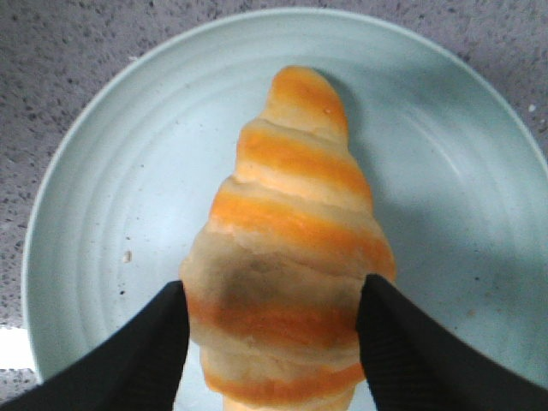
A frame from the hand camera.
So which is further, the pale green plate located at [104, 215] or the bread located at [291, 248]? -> The pale green plate
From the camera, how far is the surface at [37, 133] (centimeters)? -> Approx. 18.3 cm
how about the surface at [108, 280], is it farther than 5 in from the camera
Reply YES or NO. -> YES
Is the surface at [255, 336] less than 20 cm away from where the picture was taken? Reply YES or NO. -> YES
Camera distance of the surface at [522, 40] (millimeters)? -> Approx. 196 mm
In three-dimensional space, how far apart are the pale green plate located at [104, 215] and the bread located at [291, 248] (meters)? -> Approx. 0.089 m
